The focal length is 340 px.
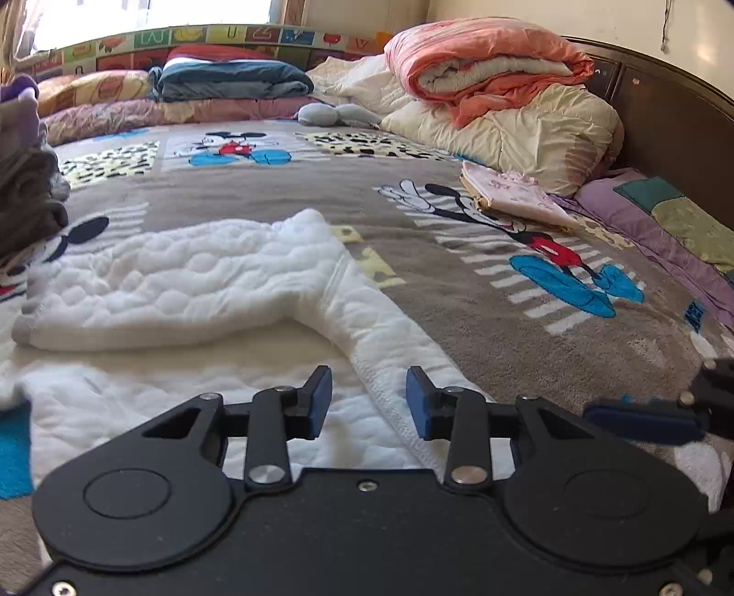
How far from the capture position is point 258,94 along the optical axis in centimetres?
97.6

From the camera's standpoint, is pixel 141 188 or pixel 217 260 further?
pixel 141 188

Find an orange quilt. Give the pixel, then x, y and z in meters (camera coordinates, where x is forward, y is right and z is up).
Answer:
(482,69), at (0.726, 0.302, 0.598)

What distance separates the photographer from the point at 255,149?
23.17 inches

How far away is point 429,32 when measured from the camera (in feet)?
2.581

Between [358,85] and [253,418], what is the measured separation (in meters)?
1.281

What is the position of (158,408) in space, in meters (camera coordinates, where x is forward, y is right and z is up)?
(0.134, -0.100, -0.054)

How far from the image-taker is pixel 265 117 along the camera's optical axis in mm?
978

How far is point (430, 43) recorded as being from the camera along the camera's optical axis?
29.27 inches

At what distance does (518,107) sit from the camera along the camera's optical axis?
72.2 centimetres

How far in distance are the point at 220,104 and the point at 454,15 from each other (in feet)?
4.288

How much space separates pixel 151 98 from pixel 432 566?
1.264 metres

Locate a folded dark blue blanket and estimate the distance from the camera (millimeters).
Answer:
(234, 80), 921 millimeters

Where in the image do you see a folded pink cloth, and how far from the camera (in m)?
[514, 200], 0.469 m

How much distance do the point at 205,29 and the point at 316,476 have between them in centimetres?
167.0

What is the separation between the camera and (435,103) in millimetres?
843

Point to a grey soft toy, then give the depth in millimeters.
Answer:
(330, 115), 912 millimeters

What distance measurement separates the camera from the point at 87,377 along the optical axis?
132 mm

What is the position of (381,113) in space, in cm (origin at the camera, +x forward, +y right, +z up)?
(107.8, 4.7, 63.3)

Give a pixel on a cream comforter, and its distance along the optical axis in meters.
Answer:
[528, 133], 0.672 meters

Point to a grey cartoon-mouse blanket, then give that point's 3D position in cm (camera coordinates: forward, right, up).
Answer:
(459, 298), at (27.5, 7.5, -0.3)

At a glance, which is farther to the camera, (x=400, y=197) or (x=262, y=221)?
(x=400, y=197)

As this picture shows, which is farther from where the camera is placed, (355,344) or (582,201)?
(582,201)
